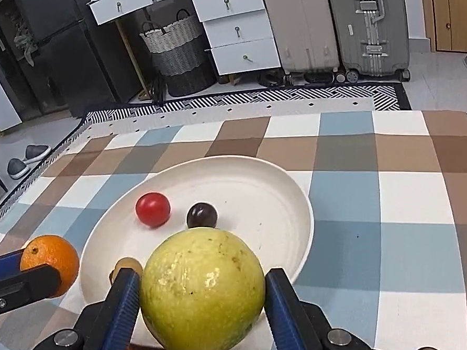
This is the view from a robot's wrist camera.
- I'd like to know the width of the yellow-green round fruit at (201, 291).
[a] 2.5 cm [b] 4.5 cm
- [b] 4.5 cm
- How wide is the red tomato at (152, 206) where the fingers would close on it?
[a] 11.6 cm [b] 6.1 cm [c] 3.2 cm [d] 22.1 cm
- [c] 3.2 cm
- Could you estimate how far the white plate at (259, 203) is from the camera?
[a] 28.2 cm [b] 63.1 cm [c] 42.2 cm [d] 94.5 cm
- [a] 28.2 cm
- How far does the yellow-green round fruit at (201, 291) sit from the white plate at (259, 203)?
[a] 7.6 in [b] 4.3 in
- [a] 7.6 in
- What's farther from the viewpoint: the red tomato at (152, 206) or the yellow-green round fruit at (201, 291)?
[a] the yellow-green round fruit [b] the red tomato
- [b] the red tomato
